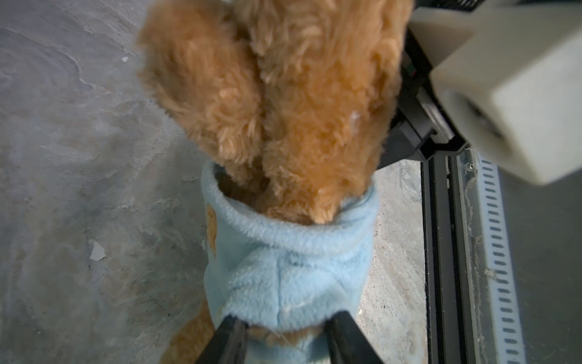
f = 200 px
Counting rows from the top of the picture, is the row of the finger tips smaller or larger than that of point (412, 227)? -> larger
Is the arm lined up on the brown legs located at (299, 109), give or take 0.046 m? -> no
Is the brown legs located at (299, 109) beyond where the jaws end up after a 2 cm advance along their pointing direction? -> no
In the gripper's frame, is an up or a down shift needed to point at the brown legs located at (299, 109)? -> up
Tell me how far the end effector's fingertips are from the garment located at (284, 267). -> 2.8 cm
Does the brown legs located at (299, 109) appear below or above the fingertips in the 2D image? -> above
